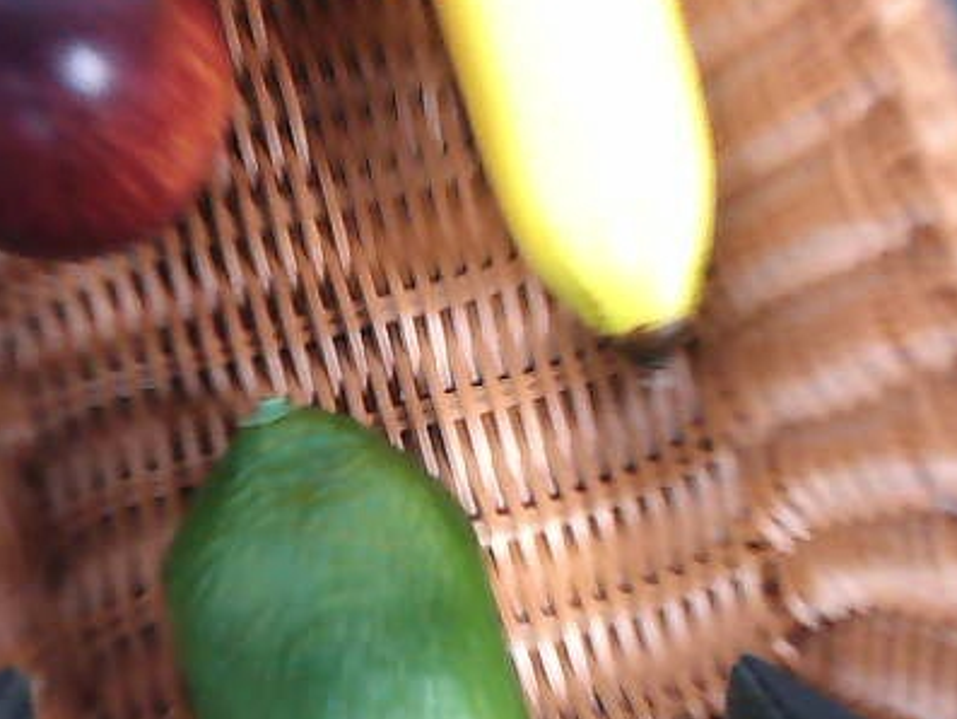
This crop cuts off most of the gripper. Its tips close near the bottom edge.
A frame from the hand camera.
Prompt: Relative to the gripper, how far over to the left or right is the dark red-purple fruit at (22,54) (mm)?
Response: 54 millimeters left

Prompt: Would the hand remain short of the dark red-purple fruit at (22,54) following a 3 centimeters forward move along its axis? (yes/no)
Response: yes

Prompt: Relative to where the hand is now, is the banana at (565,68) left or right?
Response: right

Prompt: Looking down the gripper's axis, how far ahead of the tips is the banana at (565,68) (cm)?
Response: 8.8 centimeters

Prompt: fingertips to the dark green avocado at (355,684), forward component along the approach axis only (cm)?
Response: 2.9 centimeters

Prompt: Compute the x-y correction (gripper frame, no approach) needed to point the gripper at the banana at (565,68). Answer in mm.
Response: 29 millimeters right; 63 millimeters up

